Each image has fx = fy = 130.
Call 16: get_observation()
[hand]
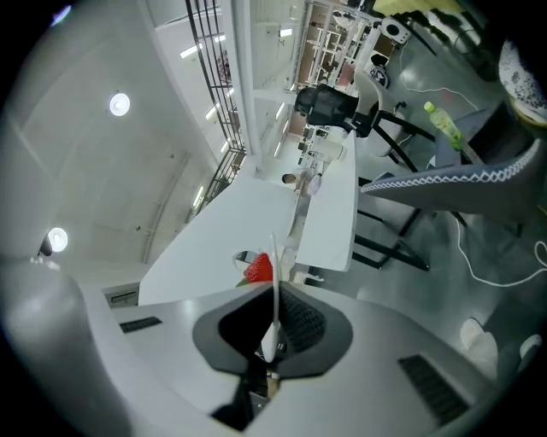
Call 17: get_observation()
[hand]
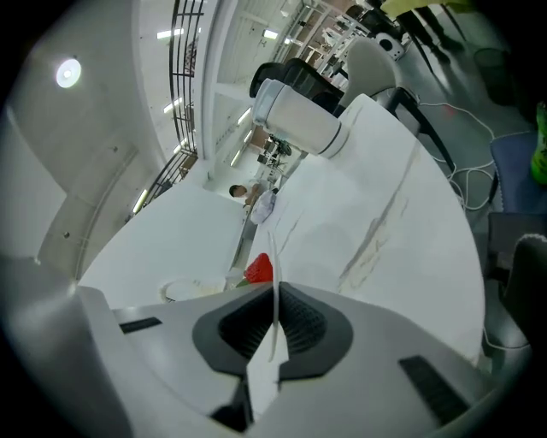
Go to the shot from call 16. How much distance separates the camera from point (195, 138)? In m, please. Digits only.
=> 4.42
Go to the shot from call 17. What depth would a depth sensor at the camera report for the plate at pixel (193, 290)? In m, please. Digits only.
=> 1.56
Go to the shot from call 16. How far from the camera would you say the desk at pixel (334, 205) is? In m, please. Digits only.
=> 0.60
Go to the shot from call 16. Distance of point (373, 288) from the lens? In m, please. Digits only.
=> 0.91
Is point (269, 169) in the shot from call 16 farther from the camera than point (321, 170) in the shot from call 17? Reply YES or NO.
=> YES
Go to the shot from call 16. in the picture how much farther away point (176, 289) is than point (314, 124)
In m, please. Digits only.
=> 0.81
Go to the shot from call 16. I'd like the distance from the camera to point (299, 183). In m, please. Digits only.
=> 2.38
